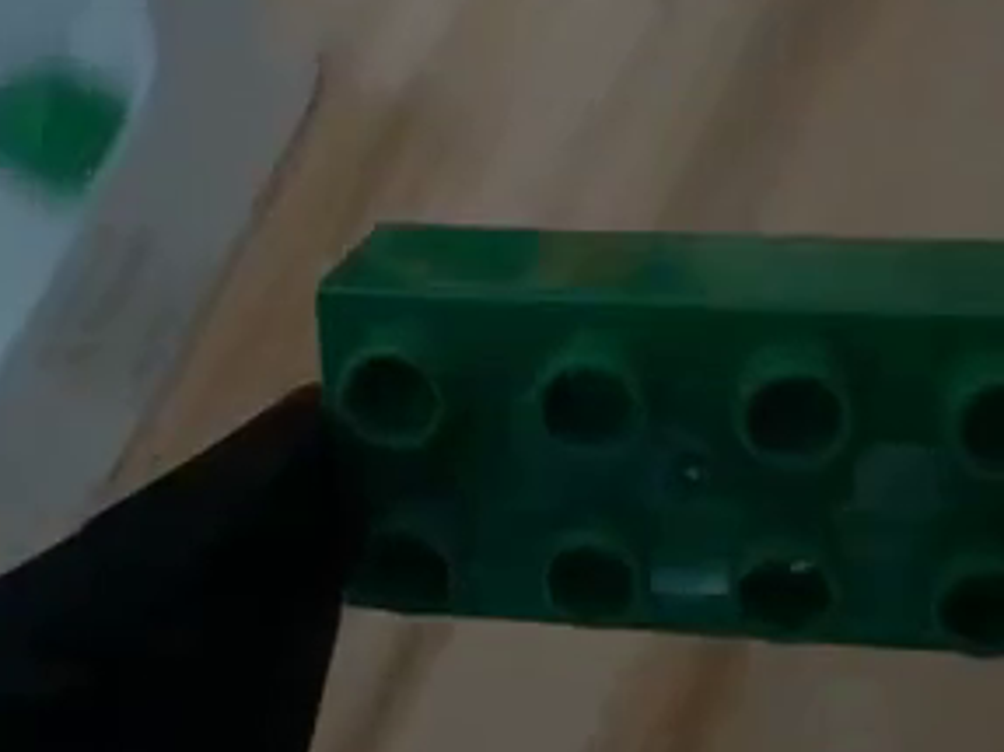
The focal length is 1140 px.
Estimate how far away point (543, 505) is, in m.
0.09
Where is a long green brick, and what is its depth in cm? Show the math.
Position in the image: (708, 438)
Edge pixels: (704, 633), (716, 235)
Apparent size = √((716 − 704)² + (633 − 235)²) = 398 px
Real size ≈ 3.3 cm
Depth = focal length × real size ÷ apparent size = 1140 × 3.3 ÷ 398 = 9.5 cm
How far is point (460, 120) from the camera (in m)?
0.31
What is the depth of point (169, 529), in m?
0.08
